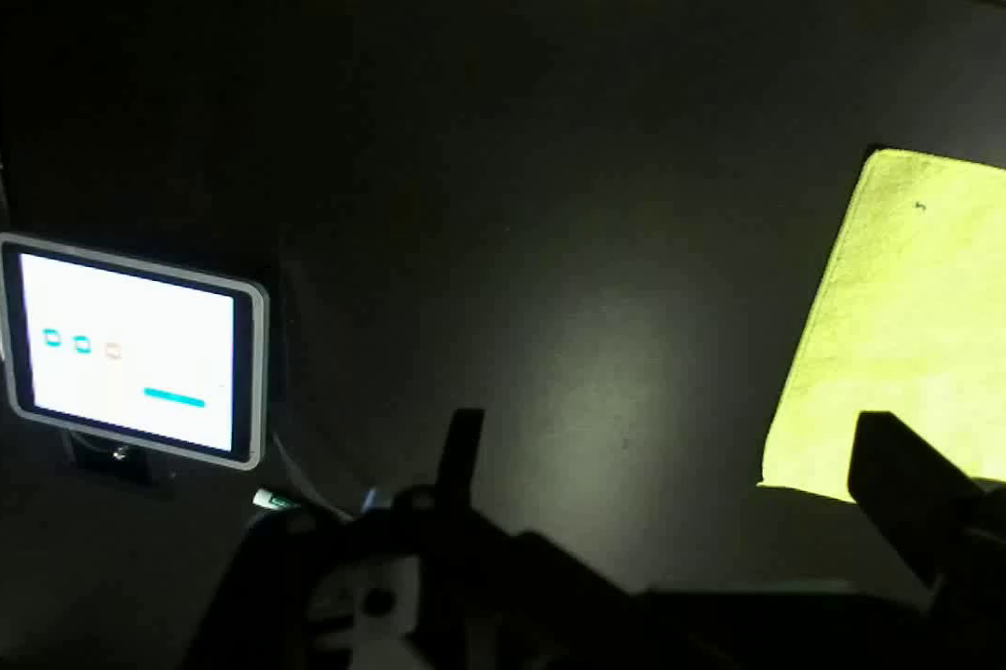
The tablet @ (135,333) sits 63.6 centimeters from the camera.
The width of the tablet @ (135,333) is 26.7 centimeters.
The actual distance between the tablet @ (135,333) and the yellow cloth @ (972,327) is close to 71.5 centimeters.
